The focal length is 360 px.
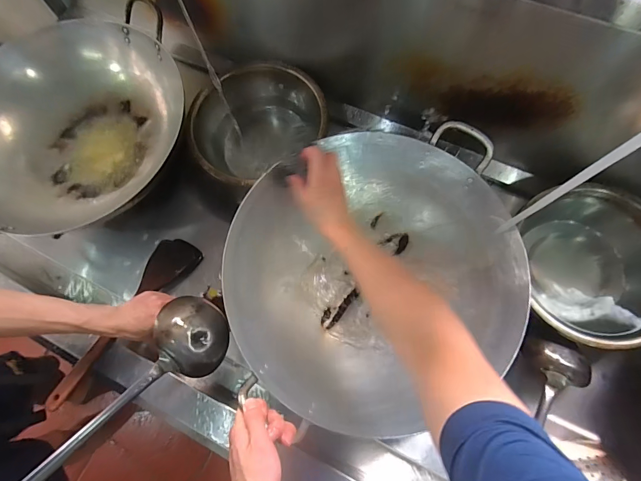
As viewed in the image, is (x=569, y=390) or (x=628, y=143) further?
(x=569, y=390)

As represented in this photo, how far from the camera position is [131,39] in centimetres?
78.7

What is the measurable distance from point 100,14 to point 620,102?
1314 millimetres

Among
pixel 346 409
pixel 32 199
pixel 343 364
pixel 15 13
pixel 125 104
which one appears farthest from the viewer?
pixel 15 13

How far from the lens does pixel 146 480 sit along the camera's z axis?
1.353 m

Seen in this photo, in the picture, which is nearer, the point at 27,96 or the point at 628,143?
the point at 628,143

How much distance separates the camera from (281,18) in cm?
89.3

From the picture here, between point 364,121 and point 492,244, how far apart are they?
0.396 m

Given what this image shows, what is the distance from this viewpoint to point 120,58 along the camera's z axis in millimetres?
757

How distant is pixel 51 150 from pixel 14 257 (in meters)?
0.255

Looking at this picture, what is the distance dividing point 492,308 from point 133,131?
33.19 inches

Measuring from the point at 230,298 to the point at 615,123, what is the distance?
2.869 feet

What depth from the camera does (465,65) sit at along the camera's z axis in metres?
0.591

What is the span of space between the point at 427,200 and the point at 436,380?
0.431 m

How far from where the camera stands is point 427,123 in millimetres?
720

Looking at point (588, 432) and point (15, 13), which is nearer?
point (588, 432)

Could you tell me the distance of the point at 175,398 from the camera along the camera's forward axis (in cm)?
65.5

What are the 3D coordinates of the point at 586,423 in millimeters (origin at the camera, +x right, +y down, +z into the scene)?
(486, 335, 650)

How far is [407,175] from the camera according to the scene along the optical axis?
69.8 centimetres

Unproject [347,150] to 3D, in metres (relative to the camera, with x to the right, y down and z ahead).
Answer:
(0.050, -0.169, 0.665)

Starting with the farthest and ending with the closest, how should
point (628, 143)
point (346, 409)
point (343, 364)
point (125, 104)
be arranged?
point (125, 104) → point (343, 364) → point (346, 409) → point (628, 143)

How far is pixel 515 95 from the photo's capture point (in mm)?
577

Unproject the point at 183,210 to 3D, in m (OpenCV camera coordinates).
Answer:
(-0.313, -0.068, 0.808)
